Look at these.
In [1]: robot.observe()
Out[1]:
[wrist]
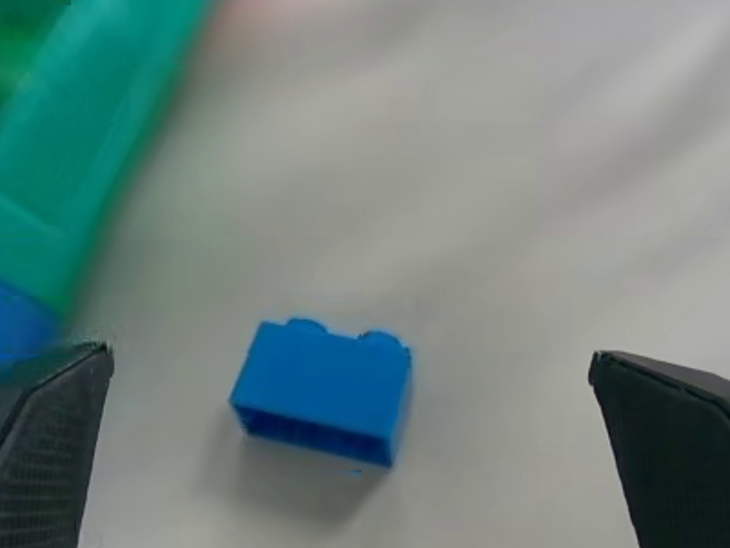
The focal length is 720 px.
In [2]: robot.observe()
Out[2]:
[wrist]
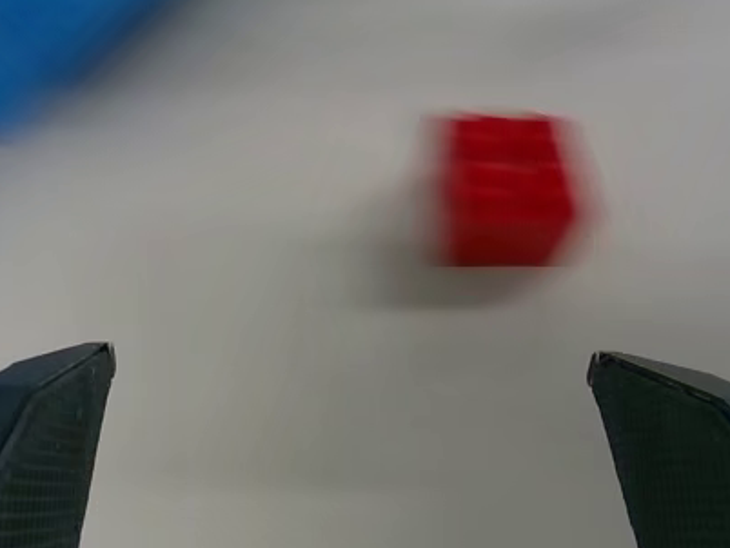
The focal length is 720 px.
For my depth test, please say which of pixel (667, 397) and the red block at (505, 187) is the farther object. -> The red block at (505, 187).
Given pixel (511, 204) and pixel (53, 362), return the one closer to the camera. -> Pixel (53, 362).
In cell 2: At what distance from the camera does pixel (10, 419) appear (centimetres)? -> 7 centimeters.
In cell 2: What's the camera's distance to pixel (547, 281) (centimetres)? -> 17 centimeters.
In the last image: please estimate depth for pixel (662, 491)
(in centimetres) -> 8 centimeters.
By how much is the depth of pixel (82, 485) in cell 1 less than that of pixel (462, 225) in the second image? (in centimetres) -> 8 centimeters.
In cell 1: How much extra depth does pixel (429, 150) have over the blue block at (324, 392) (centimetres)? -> 5 centimeters.
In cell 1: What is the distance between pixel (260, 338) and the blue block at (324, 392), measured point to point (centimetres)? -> 2 centimeters.
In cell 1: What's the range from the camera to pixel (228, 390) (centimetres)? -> 16 centimeters.
